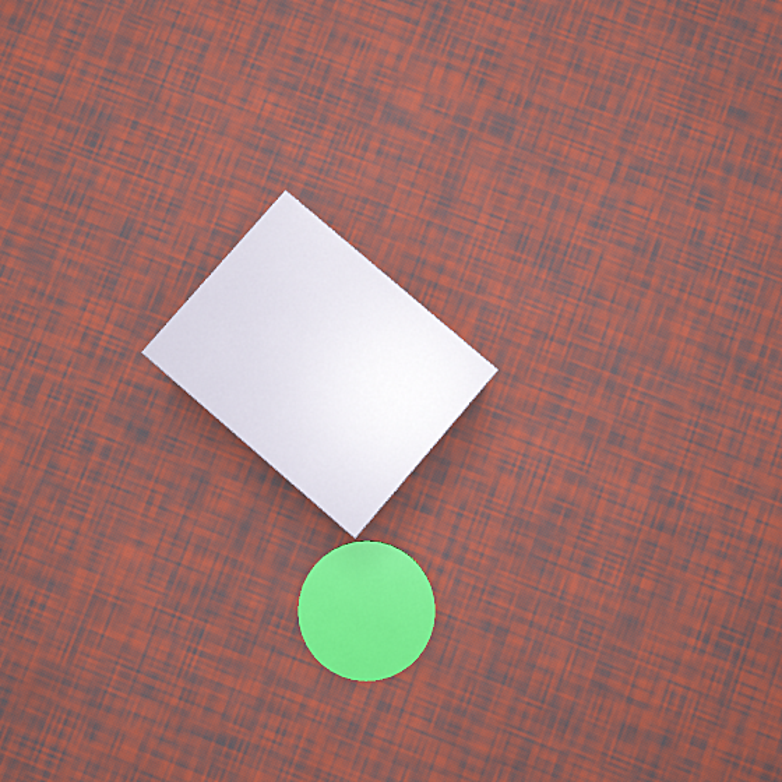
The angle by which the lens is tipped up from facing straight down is 4°.
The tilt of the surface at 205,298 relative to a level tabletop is 0°.
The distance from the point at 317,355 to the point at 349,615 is 177 millimetres.
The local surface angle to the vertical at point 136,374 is 90°.
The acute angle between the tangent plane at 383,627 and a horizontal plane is 0°.
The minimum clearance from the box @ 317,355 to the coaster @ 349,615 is 11 millimetres.
